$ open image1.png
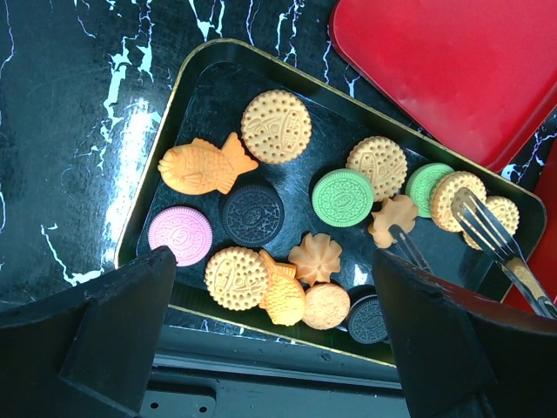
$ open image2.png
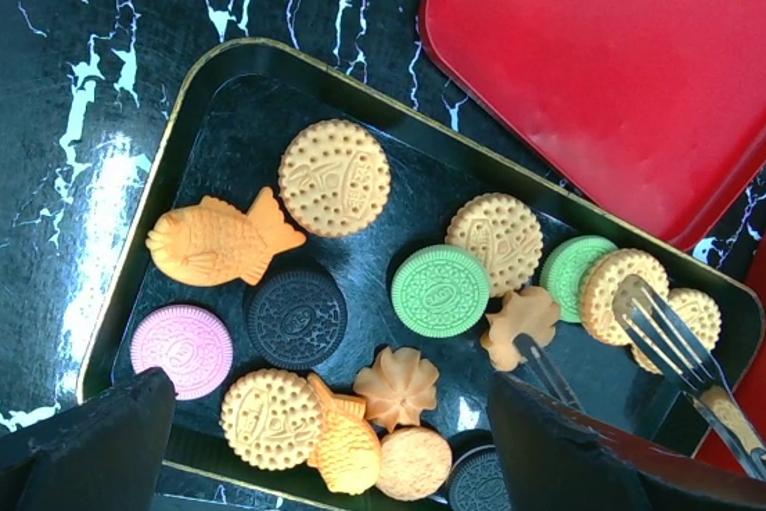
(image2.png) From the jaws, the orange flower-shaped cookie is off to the right as seen in the photo.
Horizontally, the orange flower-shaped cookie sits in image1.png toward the right.
